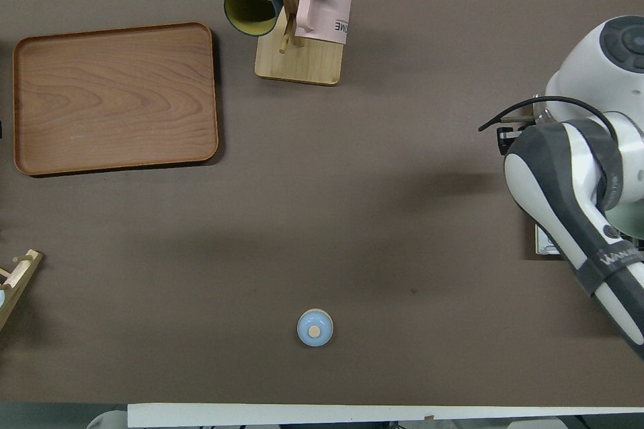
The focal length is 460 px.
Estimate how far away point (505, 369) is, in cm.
82.7
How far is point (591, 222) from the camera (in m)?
0.40
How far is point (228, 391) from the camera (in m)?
0.82
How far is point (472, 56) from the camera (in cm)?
87.9
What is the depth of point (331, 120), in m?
0.87
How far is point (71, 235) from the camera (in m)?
0.84
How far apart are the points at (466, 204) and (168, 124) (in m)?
0.57
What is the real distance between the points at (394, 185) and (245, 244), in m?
0.30
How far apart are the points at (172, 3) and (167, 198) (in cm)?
37.4
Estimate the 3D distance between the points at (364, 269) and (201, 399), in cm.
36.9
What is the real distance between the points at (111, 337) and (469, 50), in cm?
84.2
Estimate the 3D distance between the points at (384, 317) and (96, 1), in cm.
80.5
